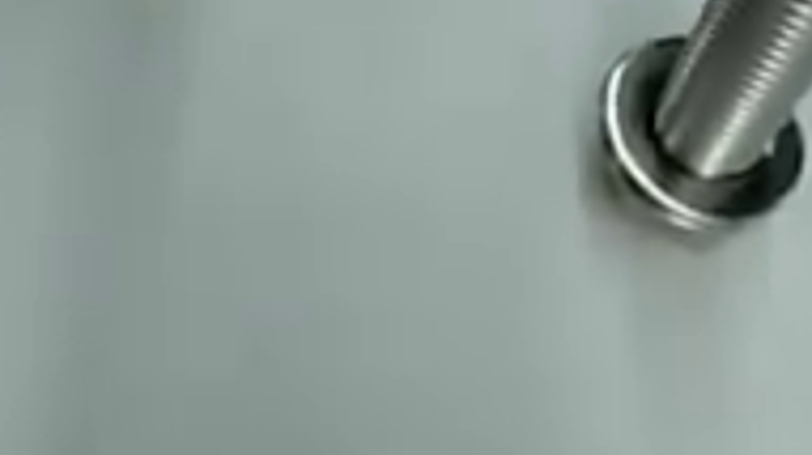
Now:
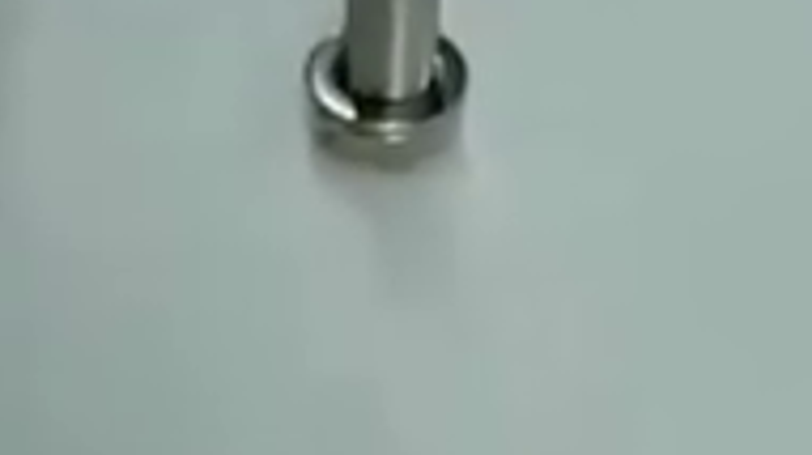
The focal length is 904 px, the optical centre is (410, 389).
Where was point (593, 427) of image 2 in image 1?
out of view
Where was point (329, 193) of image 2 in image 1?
[600, 255]
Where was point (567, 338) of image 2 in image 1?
out of view
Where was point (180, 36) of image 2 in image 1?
out of view
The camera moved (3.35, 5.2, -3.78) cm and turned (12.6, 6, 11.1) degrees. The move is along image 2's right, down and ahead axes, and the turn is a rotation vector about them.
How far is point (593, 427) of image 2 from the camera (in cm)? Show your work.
Match in image 1: out of view, so can't triangulate
Depth ≈ 17.5 cm
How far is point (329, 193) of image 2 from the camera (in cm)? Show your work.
Match in image 1: (600, 255)
Lens distortion: small
With the camera's turn undone = (600, 255) rotated by (-12.6, -6, -11.1) degrees = (492, 430)
Shift in y = 430 − 193 = 237 px
Pixels from centre = 430 − 389 = 41 px
Depth = (focal length × move down − pixels from centre × move ahead) ÷ shift = (904 × 5.2 − 41 × (-3.78)) ÷ 237 = (4700.8 − (-154.98)) ÷ 237 = 4855.78 ÷ 237 = 20.5 cm
